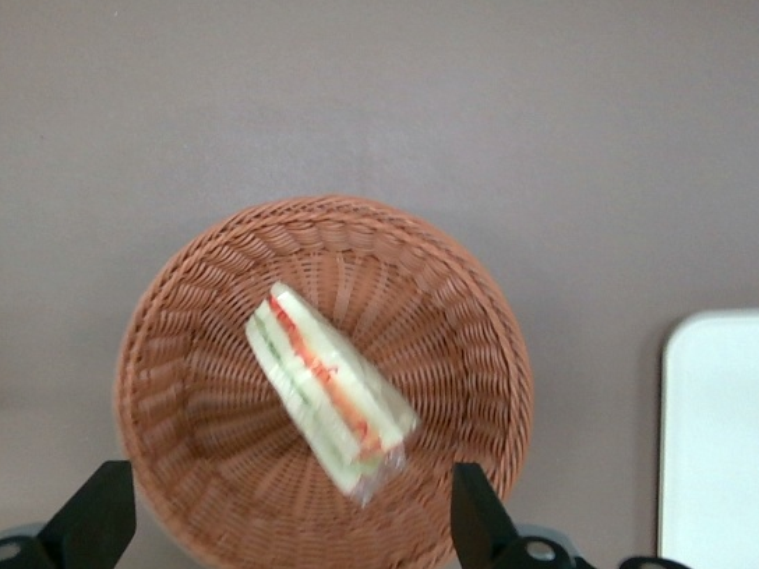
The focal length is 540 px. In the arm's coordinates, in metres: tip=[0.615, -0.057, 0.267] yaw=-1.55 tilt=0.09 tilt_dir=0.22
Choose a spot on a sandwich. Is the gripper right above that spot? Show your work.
Sandwich: pixel (327, 405)
Where the gripper would land: (321, 357)
Error right in the picture ≈ 0.003 m
Error up in the picture ≈ -0.025 m
Picture right, in the arm's axes = (cos(yaw), sin(yaw)) = (cos(-1.55), sin(-1.55)) = (0.021, -1.000)
Picture up, in the arm's axes = (-sin(yaw), cos(yaw)) = (1.000, 0.021)
Move = error right · picture right + error up · picture up = 0.003 · (0.021, -1.000) + (-0.025) · (1.000, 0.021) = (-0.025, -0.004) m
New position = tip + move = (0.615, -0.057) + (-0.025, -0.004) = (0.590, -0.061) m
Length of the move = √((-0.025)² + (-0.004)²) = 0.025 m
Lined up (within 0.02 m)? 0.025 ≥ 0.02, so no
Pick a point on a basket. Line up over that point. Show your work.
Basket: pixel (194, 374)
Where the gripper would land: (321, 357)
Error right in the picture ≈ -0.103 m
Error up in the picture ≈ -0.026 m
Picture right, in the arm's axes = (cos(yaw), sin(yaw)) = (cos(-1.55), sin(-1.55)) = (0.021, -1.000)
Picture up, in the arm's axes = (-sin(yaw), cos(yaw)) = (1.000, 0.021)
Move = error right · picture right + error up · picture up = -0.103 · (0.021, -1.000) + (-0.026) · (1.000, 0.021) = (-0.028, 0.102) m
New position = tip + move = (0.615, -0.057) + (-0.028, 0.102) = (0.587, 0.045) m
Length of the move = √((-0.028)² + 0.102²) = 0.106 m
Lined up already (within 0.02 m)? 0.106 ≥ 0.02, so no
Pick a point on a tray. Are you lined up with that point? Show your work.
Tray: pixel (726, 458)
Where the gripper would land: (321, 357)
Error right in the picture ≈ 0.321 m
Error up in the picture ≈ -0.104 m
Picture right, in the arm's axes = (cos(yaw), sin(yaw)) = (cos(-1.55), sin(-1.55)) = (0.021, -1.000)
Picture up, in the arm's axes = (-sin(yaw), cos(yaw)) = (1.000, 0.021)
Move = error right · picture right + error up · picture up = 0.321 · (0.021, -1.000) + (-0.104) · (1.000, 0.021) = (-0.097, -0.323) m
New position = tip + move = (0.615, -0.057) + (-0.097, -0.323) = (0.518, -0.380) m
Length of the move = √((-0.097)² + (-0.323)²) = 0.337 m
Lined up (within 0.02 m)? 0.337 ≥ 0.02, so no
